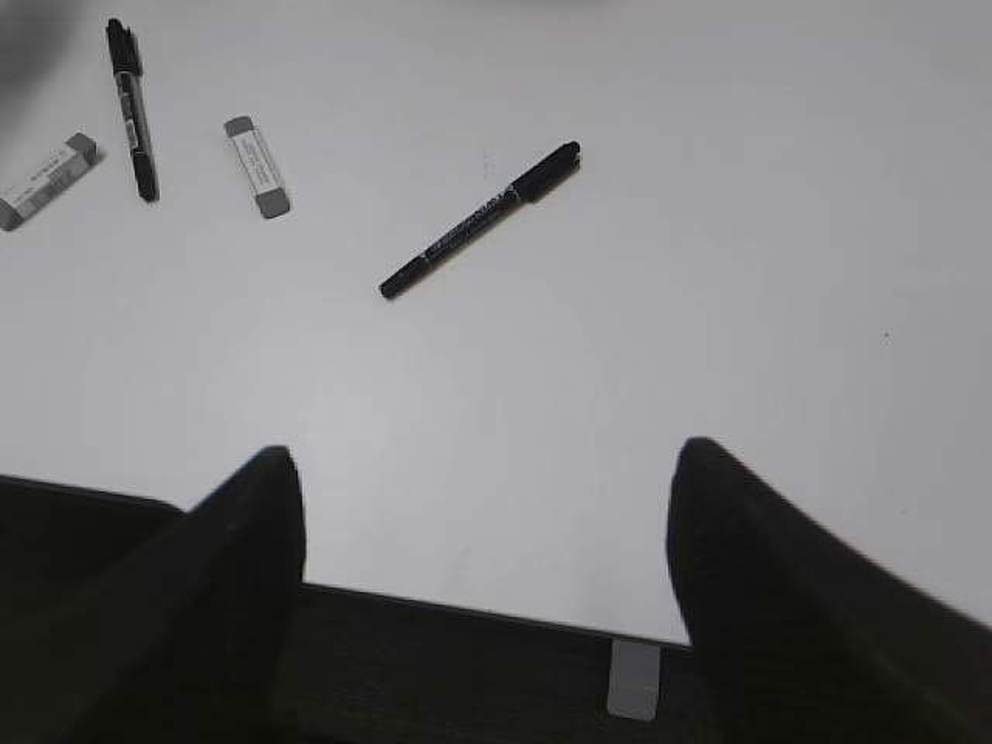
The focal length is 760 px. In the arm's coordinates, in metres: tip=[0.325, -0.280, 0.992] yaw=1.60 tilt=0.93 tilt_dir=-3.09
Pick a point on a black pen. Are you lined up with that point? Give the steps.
Black pen: pixel (555, 166)
Spot straight below the gripper: (501, 657)
Error right in the picture ≈ 0.035 m
Error up in the picture ≈ 0.242 m
Picture right, in the arm's axes = (cos(yaw), sin(yaw)) = (cos(1.60), sin(1.60)) = (-0.029, 1.000)
Picture up, in the arm's axes = (-sin(yaw), cos(yaw)) = (-1.000, -0.029)
Move = error right × picture right + error up × picture up = 0.035 × (-0.029, 1.000) + 0.242 × (-1.000, -0.029) = (-0.243, 0.028) m
Target = tip + move = (0.325, -0.280) + (-0.243, 0.028) = (0.082, -0.252) m
Length of the move = √((-0.243)² + 0.028²) = 0.245 m
Lined up (within 0.02 m)? 0.245 ≥ 0.02, so no
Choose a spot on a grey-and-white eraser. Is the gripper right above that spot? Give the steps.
Grey-and-white eraser: pixel (267, 185)
Spot straight below the gripper: (501, 657)
Error right in the picture ≈ -0.116 m
Error up in the picture ≈ 0.231 m
Picture right, in the arm's axes = (cos(yaw), sin(yaw)) = (cos(1.60), sin(1.60)) = (-0.029, 1.000)
Picture up, in the arm's axes = (-sin(yaw), cos(yaw)) = (-1.000, -0.029)
Move = error right × picture right + error up × picture up = -0.116 × (-0.029, 1.000) + 0.231 × (-1.000, -0.029) = (-0.228, -0.123) m
Target = tip + move = (0.325, -0.280) + (-0.228, -0.123) = (0.097, -0.403) m
Length of the move = √((-0.228)² + (-0.123)²) = 0.259 m
Lined up (within 0.02 m)? 0.259 ≥ 0.02, so no
